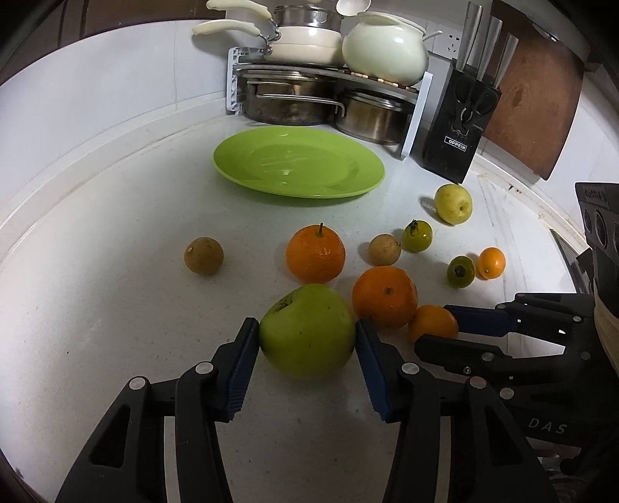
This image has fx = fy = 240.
quick check: the black knife block at x=448, y=154 or the big green apple at x=308, y=331 closer to cam? Format: JSON
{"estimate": "big green apple"}
narrower than 3 centimetres, the big green apple at x=308, y=331? Format: JSON
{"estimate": false}
Checking: how far is the green plate from my camera right now? In cm, please. Format: JSON
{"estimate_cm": 29.1}
